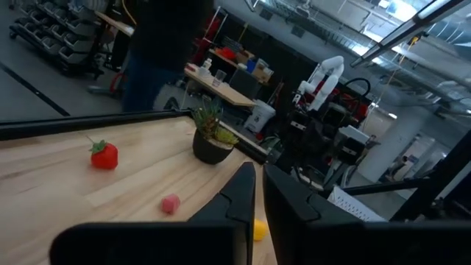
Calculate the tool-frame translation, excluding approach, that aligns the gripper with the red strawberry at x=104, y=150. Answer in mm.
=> It's 210 millimeters left and 87 millimeters down.
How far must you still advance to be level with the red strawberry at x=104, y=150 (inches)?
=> About 8.9 inches, forward only.
